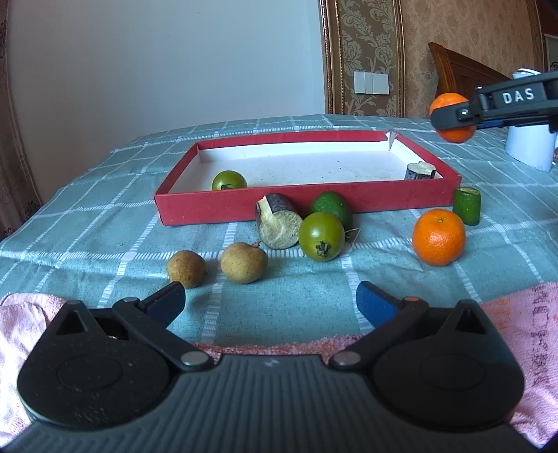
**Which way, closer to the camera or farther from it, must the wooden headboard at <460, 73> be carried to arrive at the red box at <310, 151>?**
closer

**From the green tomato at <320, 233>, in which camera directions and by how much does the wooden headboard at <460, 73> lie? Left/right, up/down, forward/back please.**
right by 0.949 m / up by 0.780 m / forward by 0.745 m

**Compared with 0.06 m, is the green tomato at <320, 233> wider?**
no

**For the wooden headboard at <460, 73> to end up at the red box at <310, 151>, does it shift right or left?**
left

